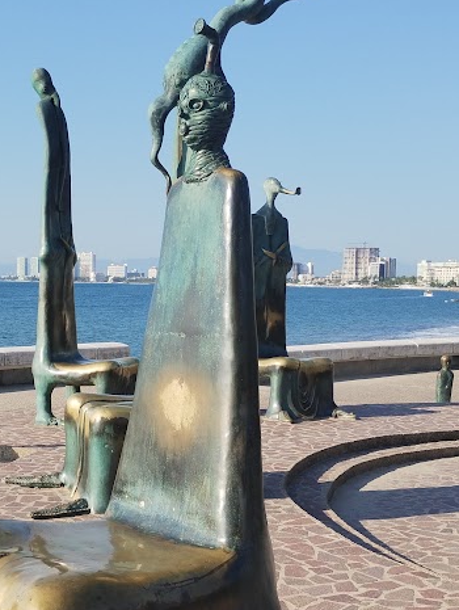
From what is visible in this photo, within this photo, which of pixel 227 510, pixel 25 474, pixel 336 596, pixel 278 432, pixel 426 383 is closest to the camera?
pixel 227 510

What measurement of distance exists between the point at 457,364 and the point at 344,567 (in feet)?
45.7

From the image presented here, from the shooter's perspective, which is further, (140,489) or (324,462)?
(324,462)

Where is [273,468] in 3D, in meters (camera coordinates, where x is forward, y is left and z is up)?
(8.10, -0.40, -1.49)

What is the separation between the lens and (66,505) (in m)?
6.57

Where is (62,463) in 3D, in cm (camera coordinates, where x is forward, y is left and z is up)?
(813, 154, -146)

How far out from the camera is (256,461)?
3238 millimetres

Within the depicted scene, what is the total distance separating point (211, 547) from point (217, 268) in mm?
1018

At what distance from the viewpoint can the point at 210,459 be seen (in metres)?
3.23

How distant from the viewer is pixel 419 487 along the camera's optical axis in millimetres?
8527

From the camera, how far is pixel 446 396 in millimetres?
13121

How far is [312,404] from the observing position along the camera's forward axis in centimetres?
1122

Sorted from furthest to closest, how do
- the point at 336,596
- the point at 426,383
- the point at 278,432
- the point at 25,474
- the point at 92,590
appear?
the point at 426,383, the point at 278,432, the point at 25,474, the point at 336,596, the point at 92,590

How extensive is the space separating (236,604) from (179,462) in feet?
1.89

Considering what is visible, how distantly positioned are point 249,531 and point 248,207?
118 cm

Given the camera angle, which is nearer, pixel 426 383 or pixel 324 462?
pixel 324 462

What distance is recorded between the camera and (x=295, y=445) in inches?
366

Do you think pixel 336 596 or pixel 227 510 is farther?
pixel 336 596

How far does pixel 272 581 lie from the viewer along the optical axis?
3279mm

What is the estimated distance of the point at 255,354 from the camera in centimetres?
334

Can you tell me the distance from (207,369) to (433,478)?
619 centimetres

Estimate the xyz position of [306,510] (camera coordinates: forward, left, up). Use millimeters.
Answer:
(7200, -618, -1661)

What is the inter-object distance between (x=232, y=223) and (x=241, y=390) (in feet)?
2.03
